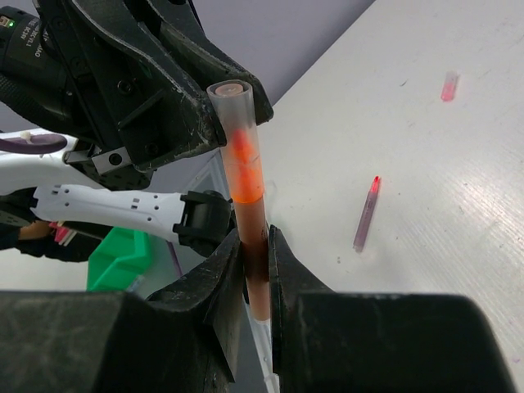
Nudging the small pink cap @ (449,85) sideways with fingers on its left side in the camera's view: away from the gripper or toward the gripper? Return JSON.
=> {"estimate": "away from the gripper"}
A rope from the camera is just long enough to reach the small pink cap @ (449,85). Would it reach the pale translucent pen cap @ (239,139) too? Return JSON.
=> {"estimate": "yes"}
If the arm was aimed at the small pink cap @ (449,85) but stopped at the pale translucent pen cap @ (239,139), on which side of its target did it miss, right or left? Return JSON.
=> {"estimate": "left"}
